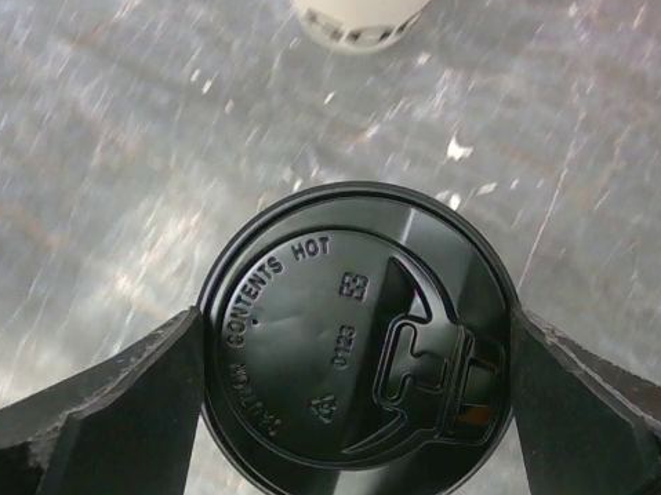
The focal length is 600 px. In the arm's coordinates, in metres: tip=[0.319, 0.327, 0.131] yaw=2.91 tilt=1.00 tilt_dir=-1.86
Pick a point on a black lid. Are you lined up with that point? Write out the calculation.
Black lid: at (356, 295)
Going straight down, the gripper lands at: (357, 322)
Error right in the picture ≈ -0.001 m
Error up in the picture ≈ 0.007 m
Picture right, in the arm's axes = (cos(yaw), sin(yaw)) = (cos(2.91), sin(2.91)) = (-0.973, 0.230)
Picture up, in the arm's axes = (-sin(yaw), cos(yaw)) = (-0.230, -0.973)
Move = error right * picture right + error up * picture up = -0.001 * (-0.973, 0.230) + 0.007 * (-0.230, -0.973) = (-0.001, -0.007) m
Goal = tip + move = (0.319, 0.327) + (-0.001, -0.007) = (0.318, 0.320) m
Distance to move = sqrt((-0.001)^2 + (-0.007)^2) = 0.007 m
Lined up (within 0.02 m)? 0.007 < 0.02, so yes
